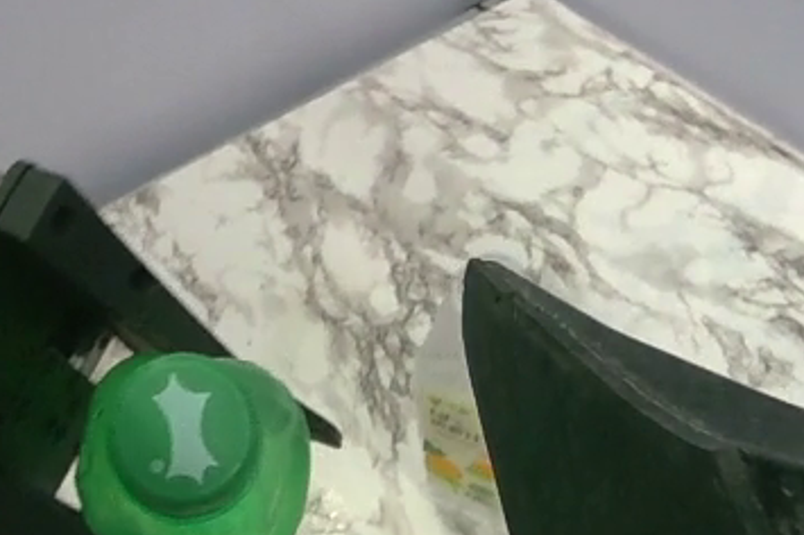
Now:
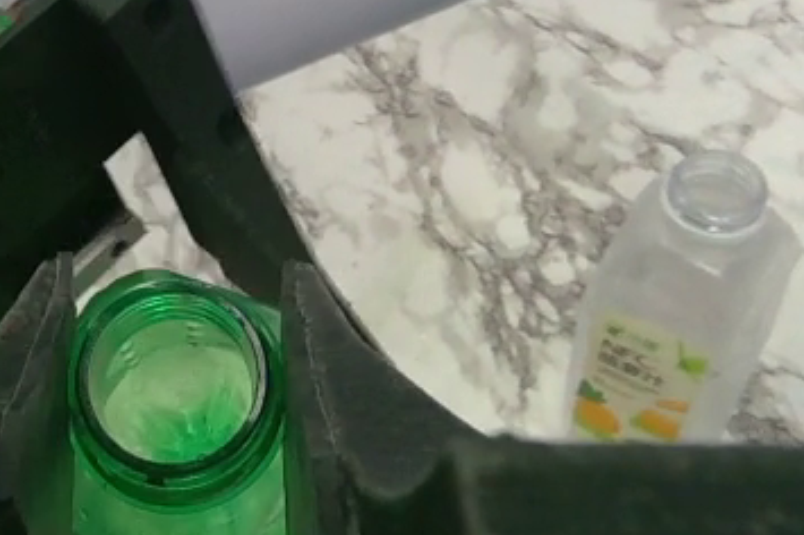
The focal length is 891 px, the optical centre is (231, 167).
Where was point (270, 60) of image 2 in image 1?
[170, 152]
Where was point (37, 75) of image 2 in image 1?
moved
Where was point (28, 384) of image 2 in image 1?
on the gripper
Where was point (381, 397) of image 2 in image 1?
on the gripper
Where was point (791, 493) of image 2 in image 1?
on the gripper
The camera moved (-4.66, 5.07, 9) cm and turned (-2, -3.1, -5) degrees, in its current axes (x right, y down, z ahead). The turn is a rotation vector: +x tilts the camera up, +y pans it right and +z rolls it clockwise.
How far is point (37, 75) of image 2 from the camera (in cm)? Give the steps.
Match in image 1: it moved, so can't triangulate
Depth ≈ 18.7 cm
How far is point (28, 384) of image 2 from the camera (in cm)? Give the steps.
Match in image 1: it moves with the camera, so can't triangulate
Depth ≈ 9.7 cm
